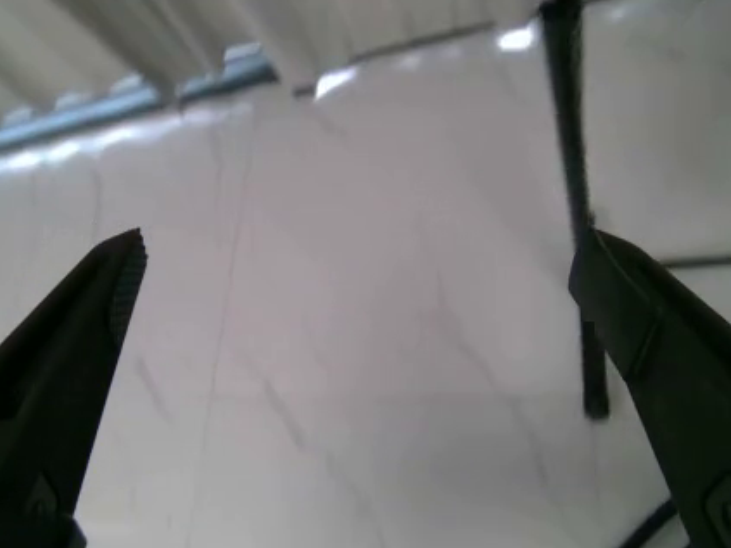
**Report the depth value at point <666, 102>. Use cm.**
approximately 119.2 cm

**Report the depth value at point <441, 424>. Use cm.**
approximately 109.6 cm

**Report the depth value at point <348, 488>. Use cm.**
approximately 110.3 cm

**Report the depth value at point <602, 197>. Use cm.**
approximately 115.6 cm

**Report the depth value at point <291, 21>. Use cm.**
approximately 135.0 cm

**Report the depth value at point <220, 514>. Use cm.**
approximately 116.4 cm

